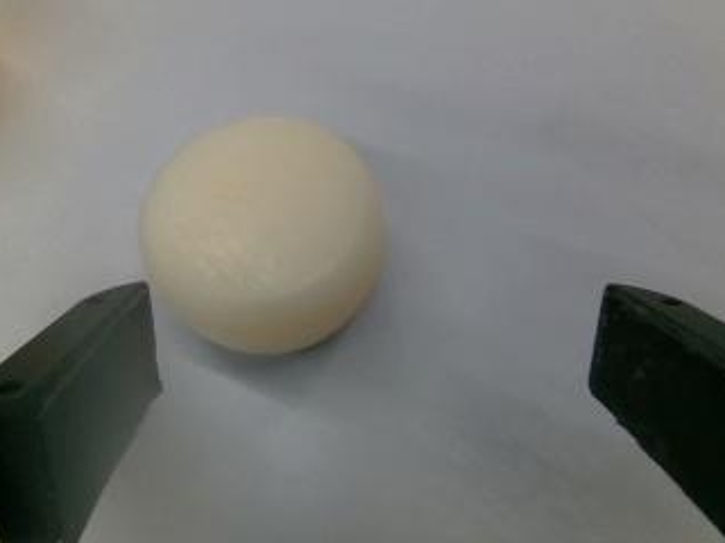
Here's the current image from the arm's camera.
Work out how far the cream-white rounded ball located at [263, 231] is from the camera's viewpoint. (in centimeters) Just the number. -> 12
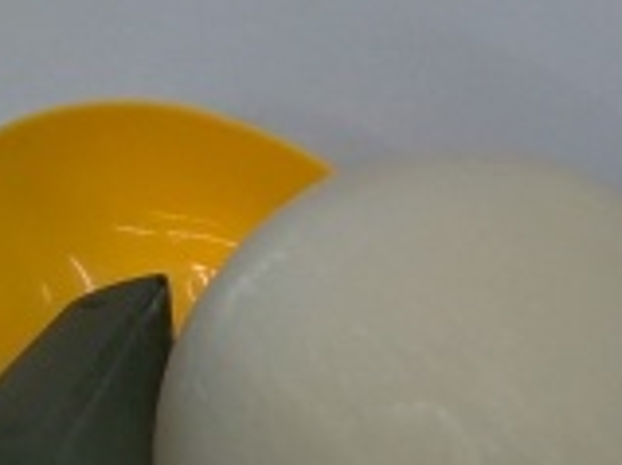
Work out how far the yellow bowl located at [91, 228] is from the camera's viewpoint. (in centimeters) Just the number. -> 20
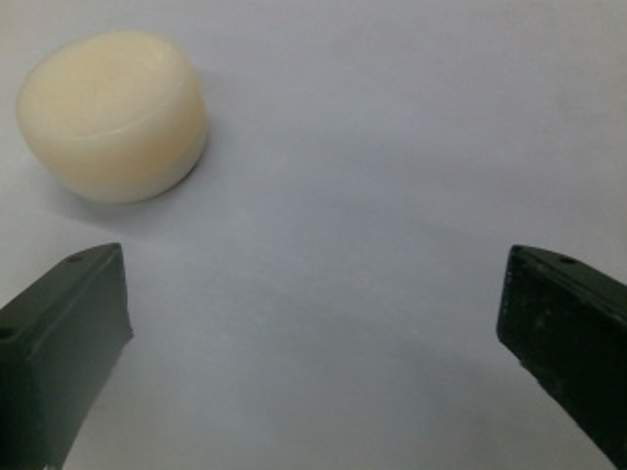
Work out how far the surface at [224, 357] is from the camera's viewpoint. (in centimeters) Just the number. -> 13
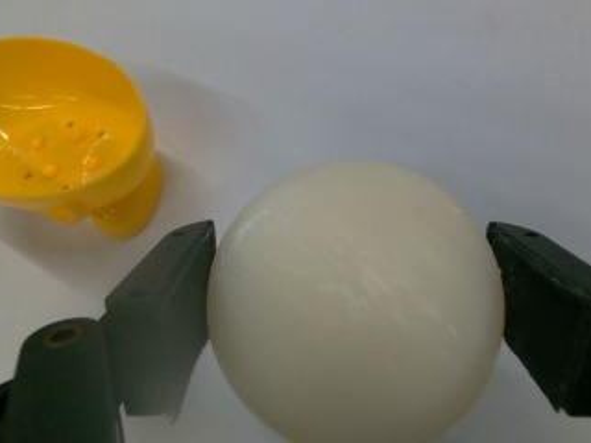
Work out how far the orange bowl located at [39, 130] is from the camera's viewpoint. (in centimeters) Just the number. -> 21
